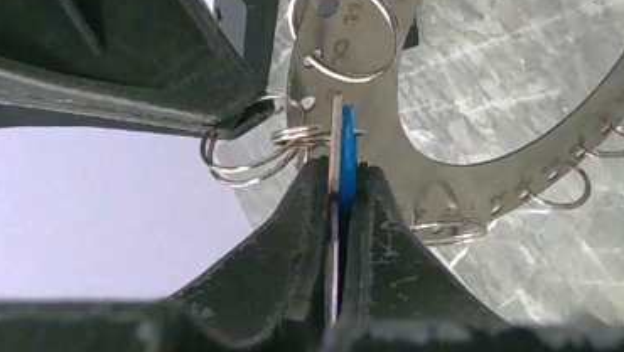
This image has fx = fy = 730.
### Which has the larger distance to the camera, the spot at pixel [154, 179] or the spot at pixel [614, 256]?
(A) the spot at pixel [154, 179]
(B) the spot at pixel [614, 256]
A

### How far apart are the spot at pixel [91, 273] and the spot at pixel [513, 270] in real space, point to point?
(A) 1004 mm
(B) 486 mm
B

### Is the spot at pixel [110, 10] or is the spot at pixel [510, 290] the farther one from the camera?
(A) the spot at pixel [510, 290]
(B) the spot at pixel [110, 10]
A

